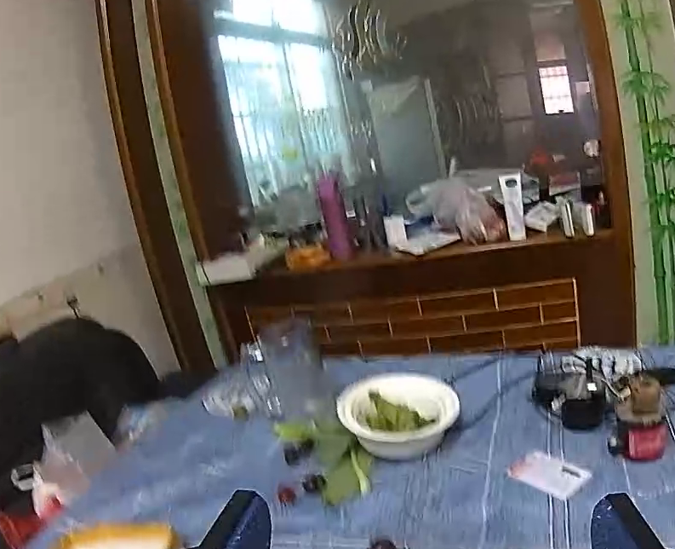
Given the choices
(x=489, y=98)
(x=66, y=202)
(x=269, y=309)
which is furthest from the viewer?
(x=66, y=202)

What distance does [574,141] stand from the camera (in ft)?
4.085

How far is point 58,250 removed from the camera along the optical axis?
167.8 cm

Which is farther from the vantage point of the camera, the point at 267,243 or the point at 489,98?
the point at 267,243

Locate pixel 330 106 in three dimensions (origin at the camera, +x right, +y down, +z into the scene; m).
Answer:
(-0.033, -0.500, 1.504)

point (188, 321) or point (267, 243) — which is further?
point (188, 321)

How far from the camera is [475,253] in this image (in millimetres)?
1261

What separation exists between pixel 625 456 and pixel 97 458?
3.279ft

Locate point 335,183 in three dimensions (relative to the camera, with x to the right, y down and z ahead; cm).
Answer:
(-0.9, -24.3, 139.2)

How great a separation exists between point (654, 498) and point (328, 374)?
58.0cm

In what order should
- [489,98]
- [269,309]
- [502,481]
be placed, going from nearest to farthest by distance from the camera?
[502,481]
[489,98]
[269,309]

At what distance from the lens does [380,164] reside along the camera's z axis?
1.488 meters

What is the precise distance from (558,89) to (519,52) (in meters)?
0.143

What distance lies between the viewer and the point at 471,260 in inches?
49.91

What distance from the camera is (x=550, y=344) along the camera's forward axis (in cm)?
124.7

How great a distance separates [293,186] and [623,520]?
5.330 ft

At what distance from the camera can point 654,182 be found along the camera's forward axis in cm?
117.4

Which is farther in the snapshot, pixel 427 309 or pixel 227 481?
pixel 427 309

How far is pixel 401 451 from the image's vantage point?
59.6cm

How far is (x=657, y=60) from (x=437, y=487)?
3.893ft

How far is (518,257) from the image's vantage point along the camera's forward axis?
48.16 inches

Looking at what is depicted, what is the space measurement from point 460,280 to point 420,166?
36.1cm

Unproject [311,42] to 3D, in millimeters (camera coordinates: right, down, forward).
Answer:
(-101, -700, 1472)
